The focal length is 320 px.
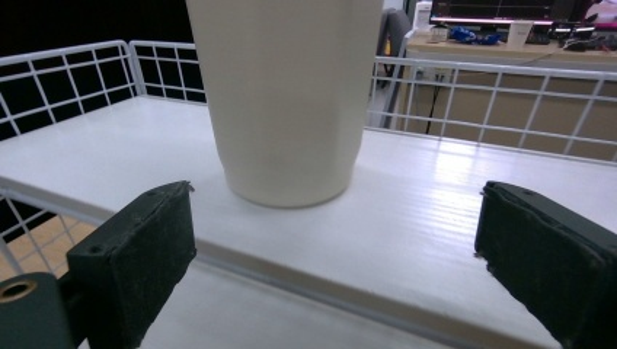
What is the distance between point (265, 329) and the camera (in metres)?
0.305

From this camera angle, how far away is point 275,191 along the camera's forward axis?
7.44 inches

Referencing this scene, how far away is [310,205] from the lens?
0.654 feet

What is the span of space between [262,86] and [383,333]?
258 mm

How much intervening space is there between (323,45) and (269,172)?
7.4cm

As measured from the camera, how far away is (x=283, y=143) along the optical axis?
0.561ft

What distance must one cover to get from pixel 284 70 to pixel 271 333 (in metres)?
0.254

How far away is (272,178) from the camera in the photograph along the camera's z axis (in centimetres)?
18.4

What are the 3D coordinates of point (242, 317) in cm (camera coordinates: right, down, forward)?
(-6.6, 14.4, 31.6)

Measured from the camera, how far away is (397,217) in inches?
7.45

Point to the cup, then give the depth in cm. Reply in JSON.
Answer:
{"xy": [287, 93], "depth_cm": 15.6}

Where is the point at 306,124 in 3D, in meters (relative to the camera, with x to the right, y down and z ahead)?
(-0.001, -0.026, 0.166)

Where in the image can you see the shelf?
(444, 211)

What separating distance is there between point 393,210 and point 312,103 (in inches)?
3.34

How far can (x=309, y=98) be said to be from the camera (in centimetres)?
15.9

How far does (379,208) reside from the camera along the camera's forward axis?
0.646 feet
